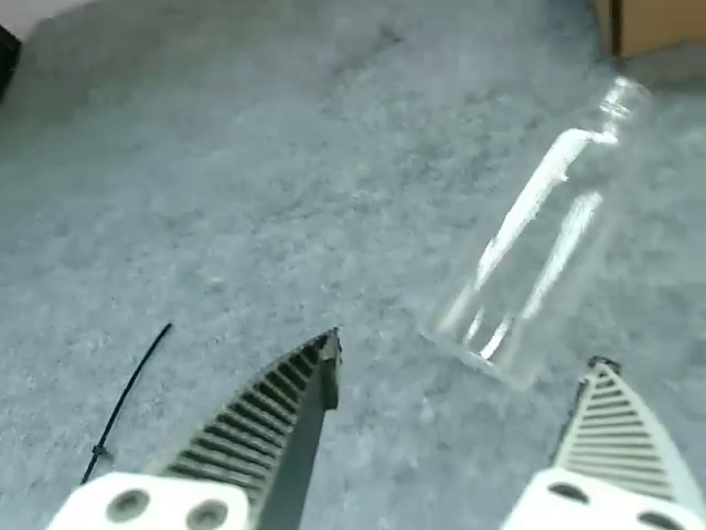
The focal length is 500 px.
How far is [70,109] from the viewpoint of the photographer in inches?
15.78

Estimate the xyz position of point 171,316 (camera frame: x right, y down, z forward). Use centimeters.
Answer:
(-9.8, 2.9, 27.2)

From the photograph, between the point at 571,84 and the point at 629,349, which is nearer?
the point at 629,349

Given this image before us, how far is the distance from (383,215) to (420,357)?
2.63 inches

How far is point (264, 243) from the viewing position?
256 millimetres

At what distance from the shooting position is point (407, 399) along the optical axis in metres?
0.20

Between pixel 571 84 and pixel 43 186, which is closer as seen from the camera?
pixel 571 84

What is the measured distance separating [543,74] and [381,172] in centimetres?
8.0

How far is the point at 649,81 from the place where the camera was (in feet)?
0.62

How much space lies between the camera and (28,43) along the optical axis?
48.9 cm

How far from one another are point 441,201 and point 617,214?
0.07 metres

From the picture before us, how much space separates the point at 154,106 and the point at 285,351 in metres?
0.21

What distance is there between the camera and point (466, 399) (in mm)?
185

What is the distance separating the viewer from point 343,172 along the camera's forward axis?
0.25 metres

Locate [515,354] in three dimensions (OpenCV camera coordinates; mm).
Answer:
(59, 33, 181)

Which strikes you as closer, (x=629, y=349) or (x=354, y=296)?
(x=629, y=349)

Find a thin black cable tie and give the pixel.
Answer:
(120, 403)

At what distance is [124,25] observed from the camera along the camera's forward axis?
402 millimetres
